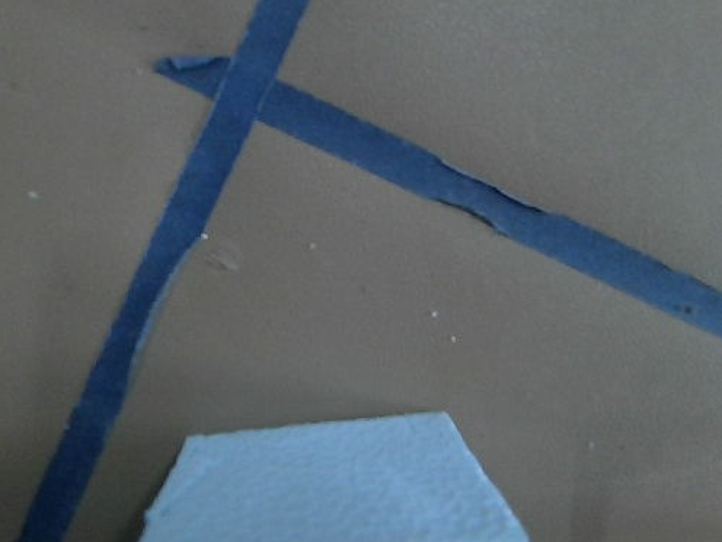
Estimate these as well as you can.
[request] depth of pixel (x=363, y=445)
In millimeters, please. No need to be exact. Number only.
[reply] 138
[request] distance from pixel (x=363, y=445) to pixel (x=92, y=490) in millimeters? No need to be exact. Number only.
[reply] 64
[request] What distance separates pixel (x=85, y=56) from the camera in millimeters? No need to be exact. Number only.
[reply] 140
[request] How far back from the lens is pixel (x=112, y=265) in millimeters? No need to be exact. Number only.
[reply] 145
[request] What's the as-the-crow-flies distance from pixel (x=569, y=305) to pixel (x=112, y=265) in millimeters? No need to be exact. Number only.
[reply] 103
